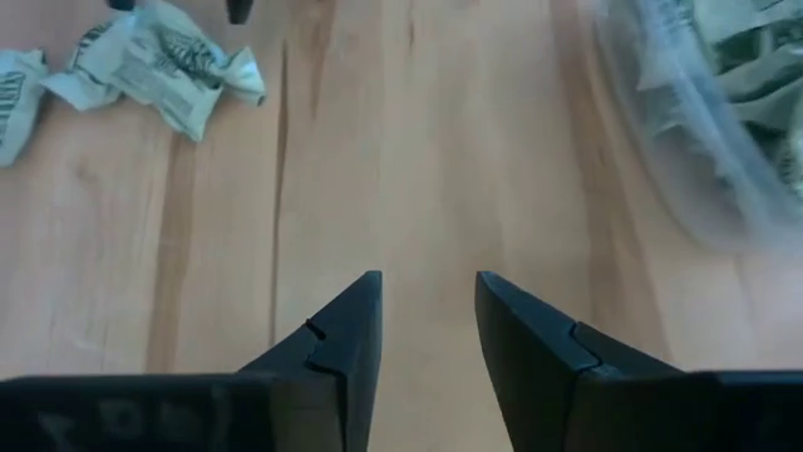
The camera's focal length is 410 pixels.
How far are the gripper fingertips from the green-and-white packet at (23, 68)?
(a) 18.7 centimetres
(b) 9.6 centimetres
(a) 18.7 centimetres

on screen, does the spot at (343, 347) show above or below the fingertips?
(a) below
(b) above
(a) below

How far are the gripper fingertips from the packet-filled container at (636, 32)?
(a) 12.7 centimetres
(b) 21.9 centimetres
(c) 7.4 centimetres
(a) 12.7 centimetres

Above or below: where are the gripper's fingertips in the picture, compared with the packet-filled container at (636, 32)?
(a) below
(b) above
(a) below

